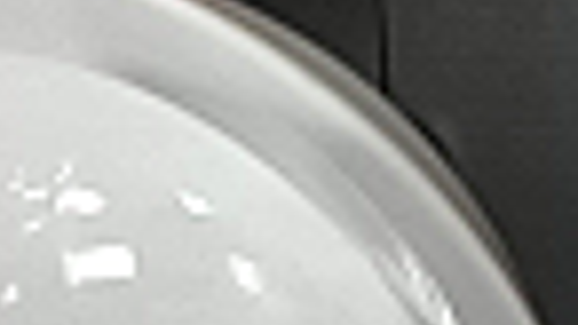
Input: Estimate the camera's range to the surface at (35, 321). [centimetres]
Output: Approximately 17.3 centimetres.
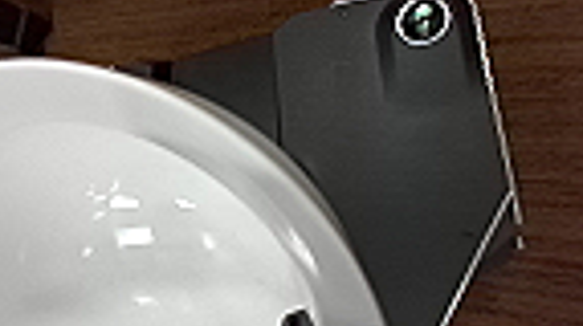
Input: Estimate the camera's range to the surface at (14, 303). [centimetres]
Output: Approximately 15.8 centimetres.
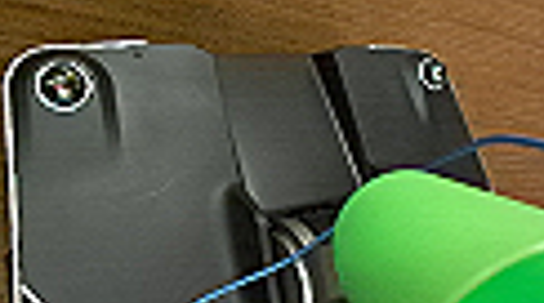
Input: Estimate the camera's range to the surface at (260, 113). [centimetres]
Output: Approximately 55.2 centimetres.
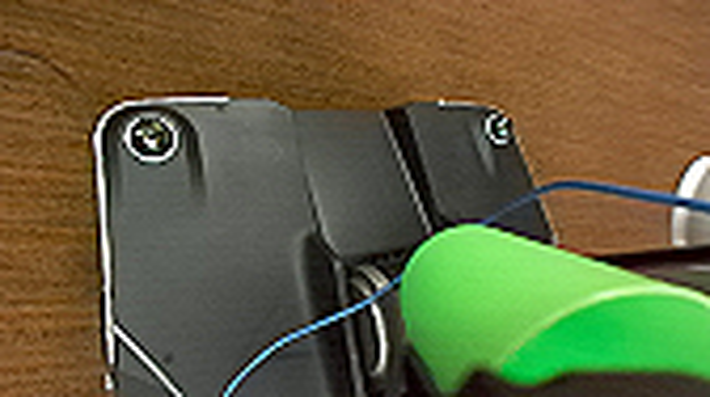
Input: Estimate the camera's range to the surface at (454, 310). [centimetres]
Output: Approximately 15.1 centimetres.
